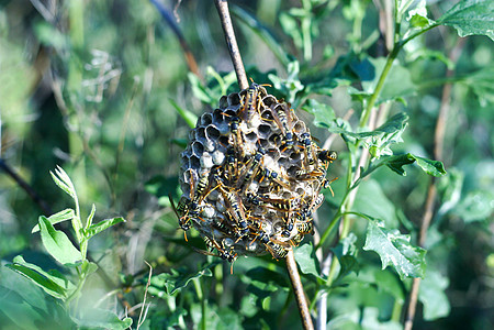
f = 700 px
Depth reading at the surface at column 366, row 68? about 30.0 centimetres
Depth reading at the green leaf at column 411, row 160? about 24.7 centimetres
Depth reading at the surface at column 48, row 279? about 24.8 centimetres
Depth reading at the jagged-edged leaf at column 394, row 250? about 25.7 centimetres
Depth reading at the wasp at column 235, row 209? about 25.0 centimetres
